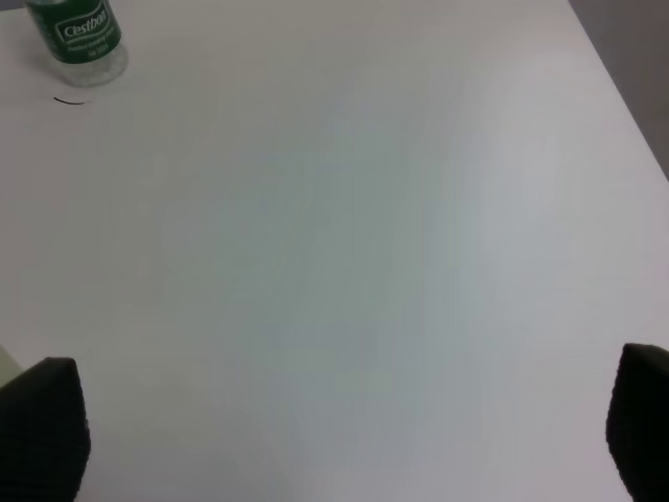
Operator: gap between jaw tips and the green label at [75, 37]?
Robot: That's about 424 millimeters.
